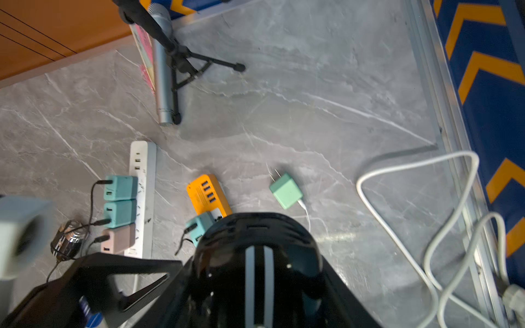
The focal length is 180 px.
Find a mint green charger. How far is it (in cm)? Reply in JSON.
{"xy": [285, 190], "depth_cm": 31.0}
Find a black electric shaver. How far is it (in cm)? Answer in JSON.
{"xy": [70, 239], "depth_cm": 37.3}
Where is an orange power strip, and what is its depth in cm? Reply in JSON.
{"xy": [205, 195], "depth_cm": 33.0}
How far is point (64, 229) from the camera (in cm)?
37.7
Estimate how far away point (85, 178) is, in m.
0.42
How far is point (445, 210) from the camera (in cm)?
28.8
